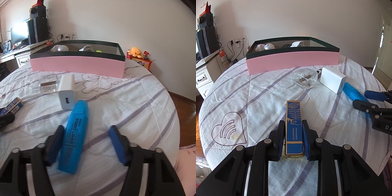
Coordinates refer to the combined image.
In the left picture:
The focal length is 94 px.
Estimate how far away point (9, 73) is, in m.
1.302
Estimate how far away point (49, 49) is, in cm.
31.1
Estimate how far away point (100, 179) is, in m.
0.072
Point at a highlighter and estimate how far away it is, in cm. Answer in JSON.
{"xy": [75, 133], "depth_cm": 10.4}
